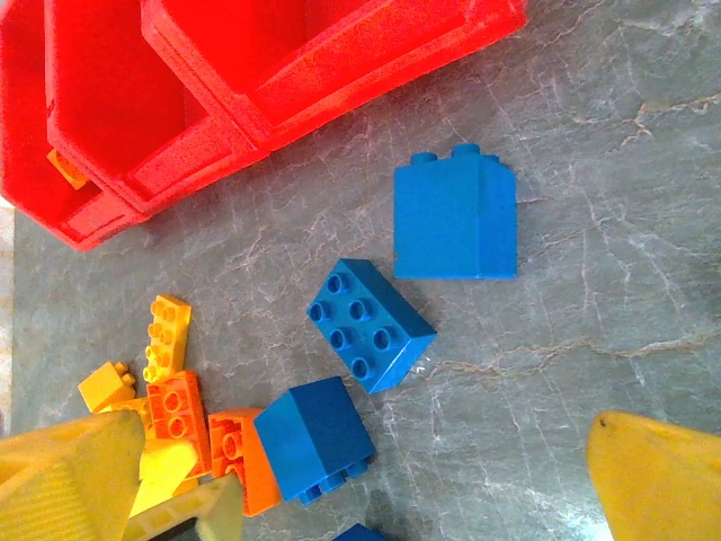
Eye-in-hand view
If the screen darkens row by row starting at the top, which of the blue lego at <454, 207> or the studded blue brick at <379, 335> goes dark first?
The blue lego.
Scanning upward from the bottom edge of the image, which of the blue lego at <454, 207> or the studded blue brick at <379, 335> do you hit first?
The studded blue brick.
